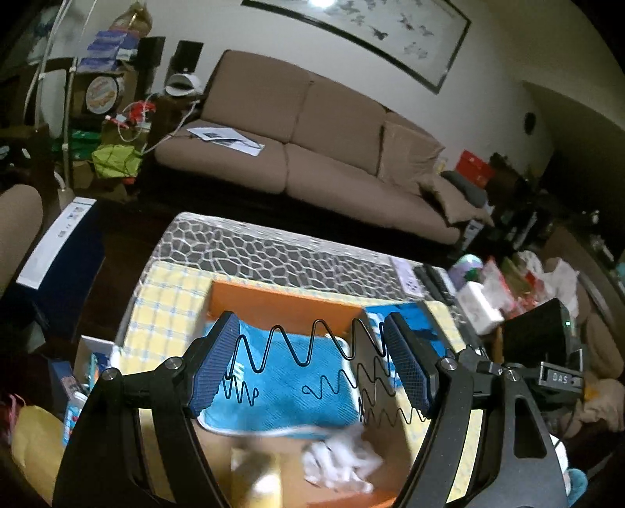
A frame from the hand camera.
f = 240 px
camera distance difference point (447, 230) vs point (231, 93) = 7.6 inches
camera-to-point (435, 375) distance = 2.8 inches
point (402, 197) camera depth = 54.7 inches
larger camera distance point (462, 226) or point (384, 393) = point (462, 226)
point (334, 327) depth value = 14.9 inches
